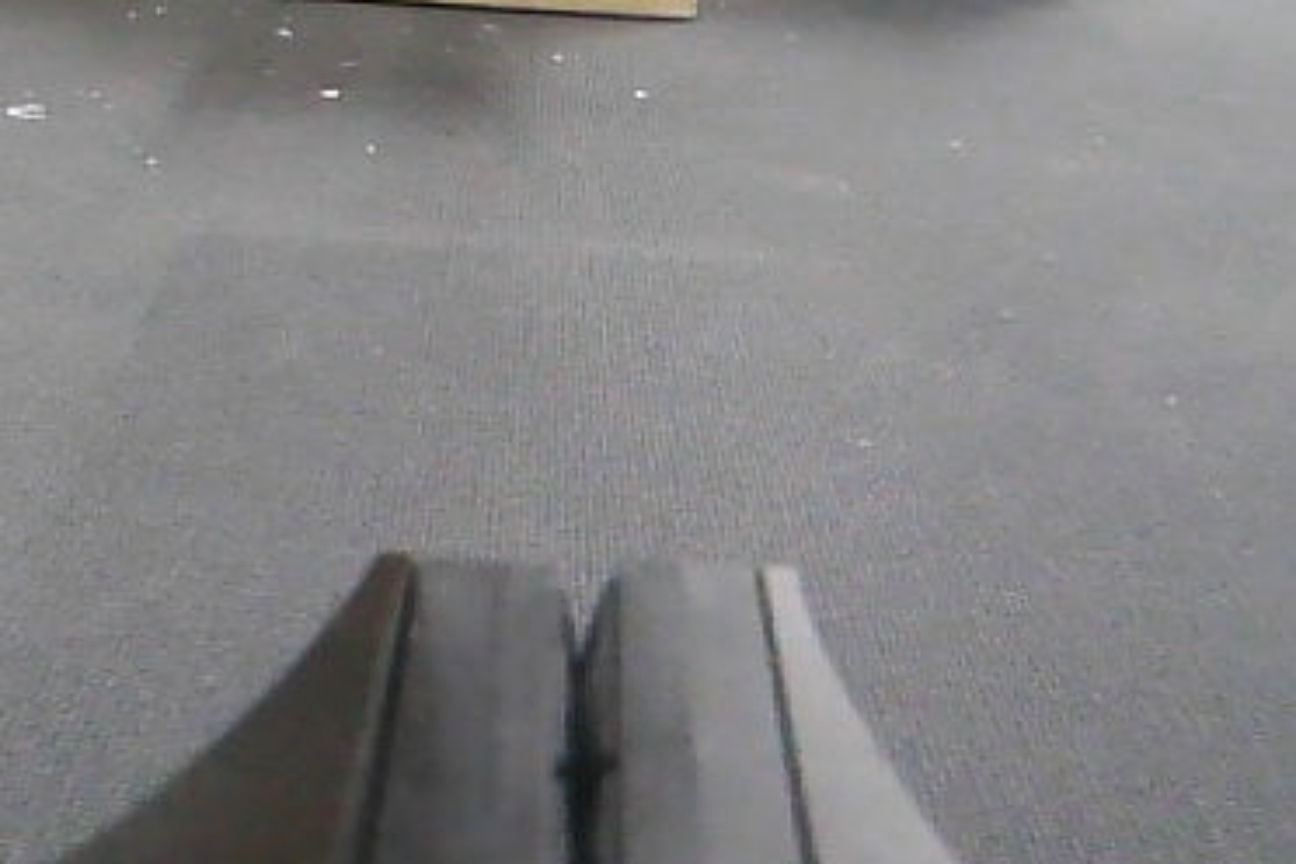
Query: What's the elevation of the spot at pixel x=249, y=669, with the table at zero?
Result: 0.0 in
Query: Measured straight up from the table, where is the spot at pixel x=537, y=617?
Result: 6.0 in
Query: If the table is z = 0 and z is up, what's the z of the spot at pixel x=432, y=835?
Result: 6.1 in
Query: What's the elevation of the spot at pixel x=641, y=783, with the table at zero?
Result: 6.1 in
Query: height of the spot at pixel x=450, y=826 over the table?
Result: 6.1 in
